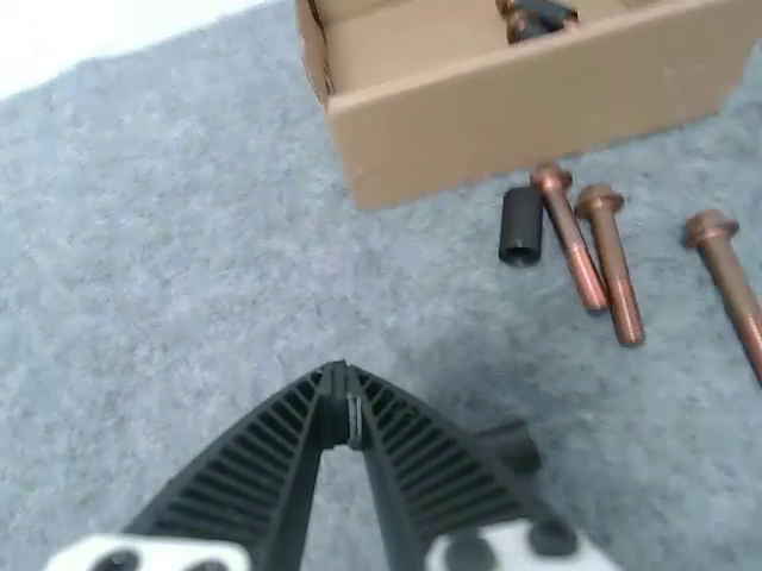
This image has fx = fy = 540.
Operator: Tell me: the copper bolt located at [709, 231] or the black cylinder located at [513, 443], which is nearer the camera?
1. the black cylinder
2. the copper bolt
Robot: 1.
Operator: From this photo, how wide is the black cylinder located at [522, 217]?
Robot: 17 millimeters
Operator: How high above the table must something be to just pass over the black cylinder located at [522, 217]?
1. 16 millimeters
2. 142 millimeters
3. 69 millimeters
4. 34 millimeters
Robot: 1.
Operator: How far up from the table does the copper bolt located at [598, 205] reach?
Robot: 16 millimeters
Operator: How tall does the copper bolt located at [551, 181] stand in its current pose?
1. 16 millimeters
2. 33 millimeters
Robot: 1.
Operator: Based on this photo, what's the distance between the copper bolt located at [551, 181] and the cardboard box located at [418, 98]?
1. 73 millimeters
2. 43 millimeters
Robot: 1.
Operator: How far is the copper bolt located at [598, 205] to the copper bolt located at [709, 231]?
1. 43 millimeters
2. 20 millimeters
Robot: 1.
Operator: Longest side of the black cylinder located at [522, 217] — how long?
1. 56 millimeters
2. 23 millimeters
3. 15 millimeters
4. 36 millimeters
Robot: 4.
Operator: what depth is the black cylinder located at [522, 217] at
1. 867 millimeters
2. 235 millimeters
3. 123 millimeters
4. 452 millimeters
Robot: 2.
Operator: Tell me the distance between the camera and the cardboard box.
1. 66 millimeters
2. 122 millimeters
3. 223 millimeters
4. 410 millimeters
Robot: 3.
